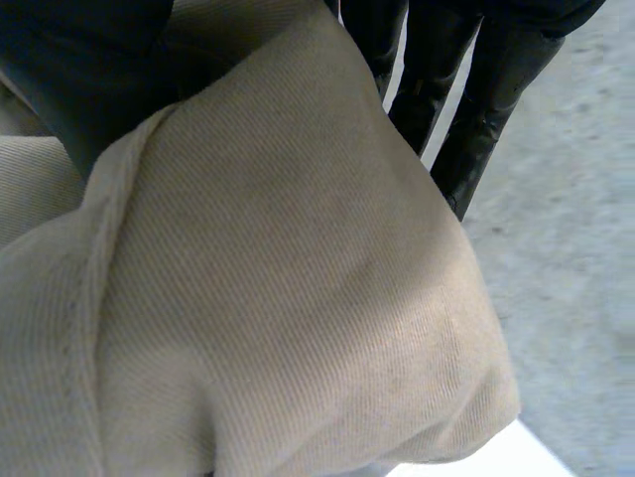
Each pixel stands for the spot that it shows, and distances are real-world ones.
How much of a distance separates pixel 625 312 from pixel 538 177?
0.627 feet

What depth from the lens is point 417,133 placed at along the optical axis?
0.126 metres

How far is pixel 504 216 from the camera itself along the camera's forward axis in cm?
52.6

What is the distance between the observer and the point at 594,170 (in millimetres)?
486

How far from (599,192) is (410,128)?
0.483 metres

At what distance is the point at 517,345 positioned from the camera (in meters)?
0.504

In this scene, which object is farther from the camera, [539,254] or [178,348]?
[539,254]

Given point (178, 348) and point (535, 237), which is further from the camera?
point (535, 237)

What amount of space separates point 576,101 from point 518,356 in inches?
13.31

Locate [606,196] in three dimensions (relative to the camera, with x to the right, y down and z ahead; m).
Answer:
(0.362, -0.048, 0.479)

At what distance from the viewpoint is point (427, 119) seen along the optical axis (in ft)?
0.414

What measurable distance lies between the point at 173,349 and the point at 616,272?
1.855 ft

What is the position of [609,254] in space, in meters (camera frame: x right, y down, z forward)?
(0.360, 0.024, 0.471)

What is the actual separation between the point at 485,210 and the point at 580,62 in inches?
8.79

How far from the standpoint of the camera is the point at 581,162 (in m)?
0.493

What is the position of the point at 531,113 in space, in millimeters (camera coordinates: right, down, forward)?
(293, -164, 524)

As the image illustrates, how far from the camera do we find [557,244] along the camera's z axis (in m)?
0.496

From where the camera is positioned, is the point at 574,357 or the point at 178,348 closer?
the point at 178,348

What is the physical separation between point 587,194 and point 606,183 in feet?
0.078

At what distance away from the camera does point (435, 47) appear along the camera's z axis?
111mm

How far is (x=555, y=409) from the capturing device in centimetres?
48.0
